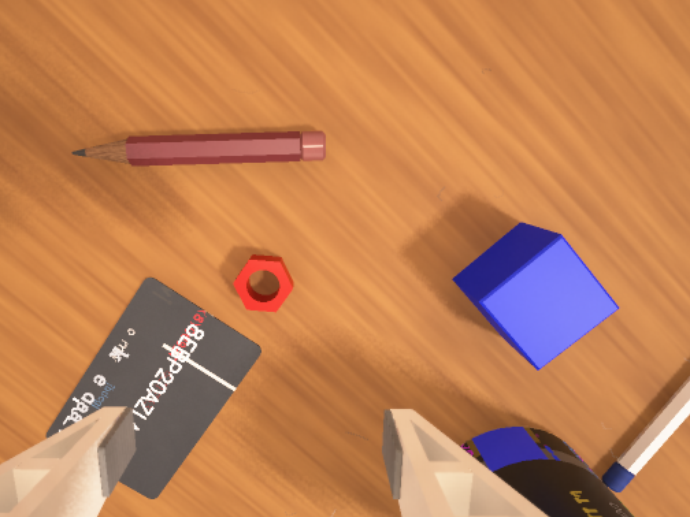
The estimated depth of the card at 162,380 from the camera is 199 mm.
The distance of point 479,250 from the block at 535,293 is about 35 mm.
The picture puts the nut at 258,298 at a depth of 189 mm.
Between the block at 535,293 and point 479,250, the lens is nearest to the block at 535,293.
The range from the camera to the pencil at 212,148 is 175 mm.
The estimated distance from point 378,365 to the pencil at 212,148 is 106 mm.
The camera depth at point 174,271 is 192 mm.
